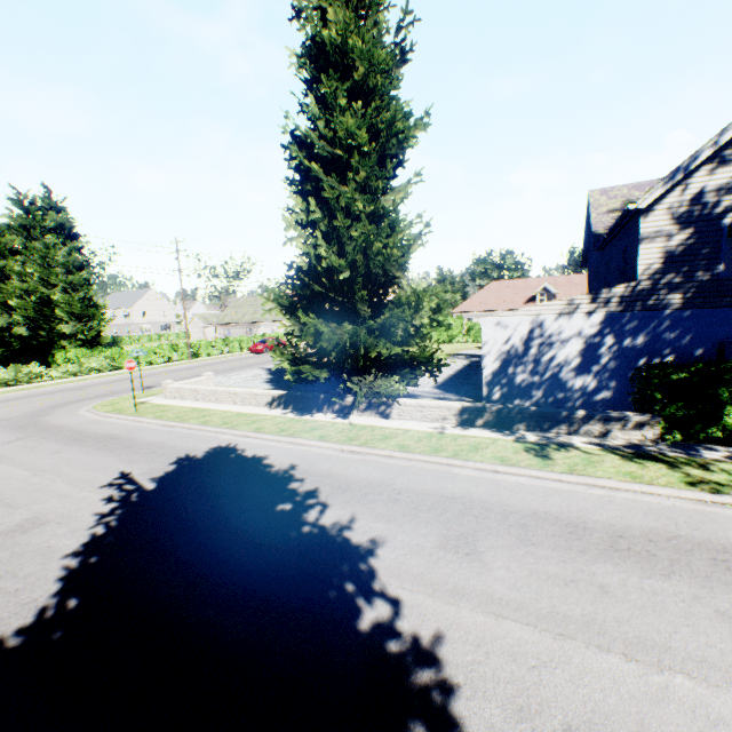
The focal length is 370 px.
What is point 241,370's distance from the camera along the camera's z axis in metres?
28.6

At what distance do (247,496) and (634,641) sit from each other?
6.92 meters

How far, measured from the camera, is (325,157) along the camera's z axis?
12891 millimetres

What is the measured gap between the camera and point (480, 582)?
17.2 feet

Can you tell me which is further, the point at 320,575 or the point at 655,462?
the point at 655,462

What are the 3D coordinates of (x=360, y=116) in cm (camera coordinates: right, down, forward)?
(-18, -877, 1284)

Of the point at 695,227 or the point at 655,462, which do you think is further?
the point at 695,227

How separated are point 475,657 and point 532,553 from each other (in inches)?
87.3

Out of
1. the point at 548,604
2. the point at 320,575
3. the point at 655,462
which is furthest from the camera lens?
the point at 655,462

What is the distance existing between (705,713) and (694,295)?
40.2 feet

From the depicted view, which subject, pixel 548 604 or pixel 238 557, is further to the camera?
pixel 238 557

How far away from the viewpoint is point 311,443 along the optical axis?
1116 cm

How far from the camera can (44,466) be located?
10.6 metres

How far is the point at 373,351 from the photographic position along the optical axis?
41.0 feet

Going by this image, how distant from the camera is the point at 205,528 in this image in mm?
6941

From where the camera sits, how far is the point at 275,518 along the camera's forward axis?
718 centimetres

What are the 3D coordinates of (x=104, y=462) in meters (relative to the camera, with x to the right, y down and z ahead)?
(-7.56, 2.80, 10.59)

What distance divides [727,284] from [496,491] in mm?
10398

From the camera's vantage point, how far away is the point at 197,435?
41.9 ft

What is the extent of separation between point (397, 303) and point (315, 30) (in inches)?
352

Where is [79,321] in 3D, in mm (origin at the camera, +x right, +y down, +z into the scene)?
(-30285, -4655, 38688)

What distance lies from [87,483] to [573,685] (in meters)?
10.7

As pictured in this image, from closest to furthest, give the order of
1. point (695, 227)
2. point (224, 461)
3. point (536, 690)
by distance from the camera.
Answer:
1. point (536, 690)
2. point (224, 461)
3. point (695, 227)
